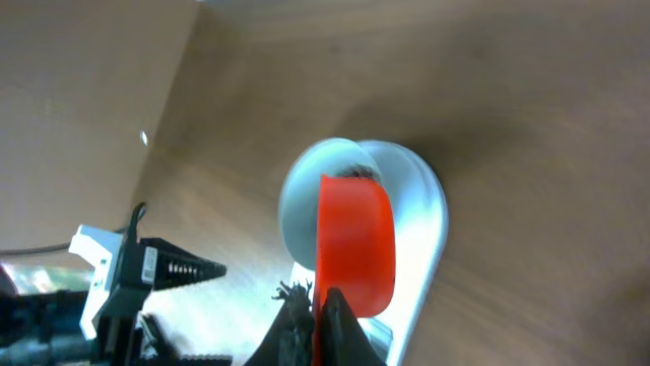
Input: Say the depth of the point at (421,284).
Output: 280 mm
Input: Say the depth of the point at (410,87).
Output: 367 mm
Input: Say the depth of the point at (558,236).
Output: 241 mm
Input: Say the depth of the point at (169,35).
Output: 892 mm
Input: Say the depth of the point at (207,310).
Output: 529 mm
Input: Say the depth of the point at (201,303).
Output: 546 mm
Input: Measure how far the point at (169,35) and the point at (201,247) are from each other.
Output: 631 mm
